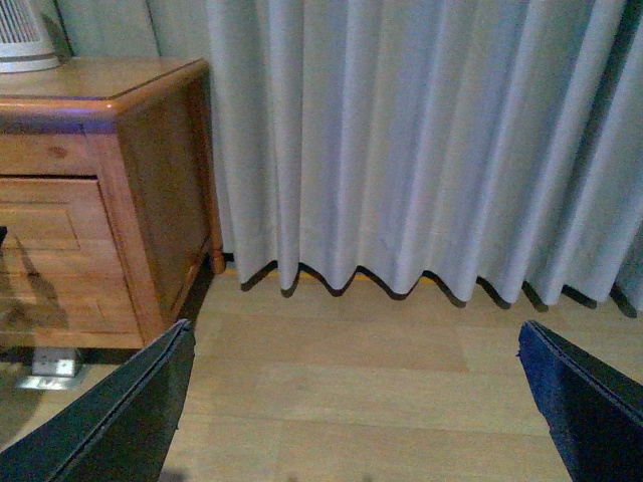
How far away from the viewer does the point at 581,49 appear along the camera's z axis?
24.69 inches

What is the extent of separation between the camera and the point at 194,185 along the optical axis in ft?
2.56

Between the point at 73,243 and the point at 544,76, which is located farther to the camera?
the point at 544,76

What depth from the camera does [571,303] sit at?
0.95 meters

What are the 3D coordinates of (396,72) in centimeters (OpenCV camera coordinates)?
(13.5, -31.4, 72.2)

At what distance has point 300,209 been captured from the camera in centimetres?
86.7

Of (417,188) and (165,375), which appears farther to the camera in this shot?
(417,188)

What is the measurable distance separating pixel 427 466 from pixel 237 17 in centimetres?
79.9

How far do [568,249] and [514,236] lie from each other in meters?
0.11

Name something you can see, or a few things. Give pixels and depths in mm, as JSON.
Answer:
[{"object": "nightstand", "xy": [152, 200], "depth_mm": 586}]

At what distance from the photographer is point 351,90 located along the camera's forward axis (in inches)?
27.49

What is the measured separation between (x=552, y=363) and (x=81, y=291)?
65.4 centimetres

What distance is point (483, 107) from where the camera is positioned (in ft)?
2.42

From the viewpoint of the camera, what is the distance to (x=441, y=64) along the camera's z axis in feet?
2.22

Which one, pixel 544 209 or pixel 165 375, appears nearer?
pixel 165 375

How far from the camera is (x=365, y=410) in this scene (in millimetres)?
704

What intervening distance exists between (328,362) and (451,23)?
0.64 meters

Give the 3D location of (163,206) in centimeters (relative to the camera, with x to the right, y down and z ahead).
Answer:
(-24.9, -6.2, 62.6)
